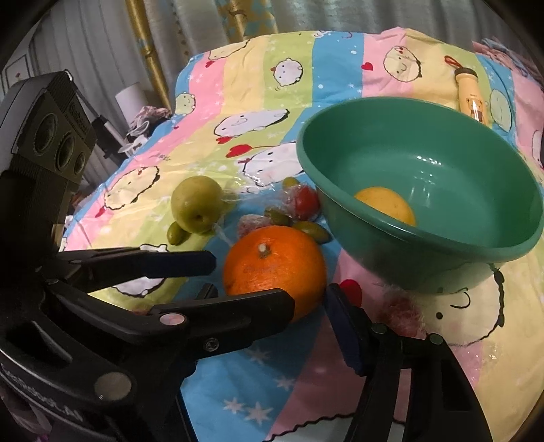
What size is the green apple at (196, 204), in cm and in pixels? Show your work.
Real span ≈ 5.6 cm
Opposite edges: (181, 228), (213, 179)
Span in pixels = sqrt((213 - 181)^2 + (228 - 179)^2) = 59 px
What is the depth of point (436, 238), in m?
0.063
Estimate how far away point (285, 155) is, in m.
0.267
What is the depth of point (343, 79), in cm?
36.4
